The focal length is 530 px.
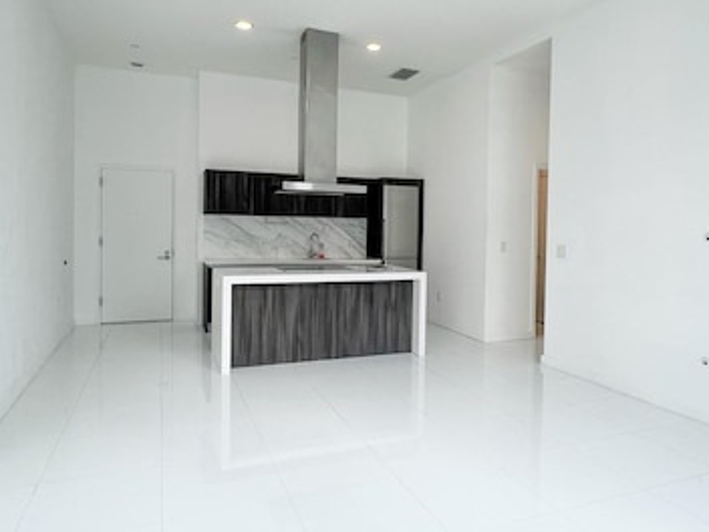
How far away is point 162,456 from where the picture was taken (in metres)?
2.89

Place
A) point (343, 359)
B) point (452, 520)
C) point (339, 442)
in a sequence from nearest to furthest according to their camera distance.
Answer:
1. point (452, 520)
2. point (339, 442)
3. point (343, 359)

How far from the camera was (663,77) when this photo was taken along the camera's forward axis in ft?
11.6

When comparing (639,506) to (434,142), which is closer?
(639,506)

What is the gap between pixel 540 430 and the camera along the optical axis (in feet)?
10.6

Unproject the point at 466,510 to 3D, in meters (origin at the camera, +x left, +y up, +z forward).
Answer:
(-0.49, -1.04, 2.31)

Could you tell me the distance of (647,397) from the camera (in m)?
3.75

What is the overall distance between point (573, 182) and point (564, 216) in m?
0.30

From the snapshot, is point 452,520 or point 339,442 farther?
point 339,442

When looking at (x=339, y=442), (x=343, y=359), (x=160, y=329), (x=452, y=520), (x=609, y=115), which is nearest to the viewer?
(x=452, y=520)

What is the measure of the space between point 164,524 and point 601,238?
354cm

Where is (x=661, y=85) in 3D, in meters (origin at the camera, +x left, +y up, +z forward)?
(-2.16, 1.26, 3.55)

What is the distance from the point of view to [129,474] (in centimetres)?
268

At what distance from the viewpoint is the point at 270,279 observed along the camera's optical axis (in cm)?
456

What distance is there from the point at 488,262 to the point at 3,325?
169 inches

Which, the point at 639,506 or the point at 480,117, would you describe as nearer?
the point at 639,506

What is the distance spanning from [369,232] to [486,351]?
2.44m

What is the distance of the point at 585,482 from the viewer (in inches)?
101

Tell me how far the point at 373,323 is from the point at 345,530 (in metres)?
3.01

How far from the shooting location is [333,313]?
4.99m

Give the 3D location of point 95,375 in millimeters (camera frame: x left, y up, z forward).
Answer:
(2038, -863, 4416)

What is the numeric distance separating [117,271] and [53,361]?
192 cm

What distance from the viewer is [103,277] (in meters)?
6.54
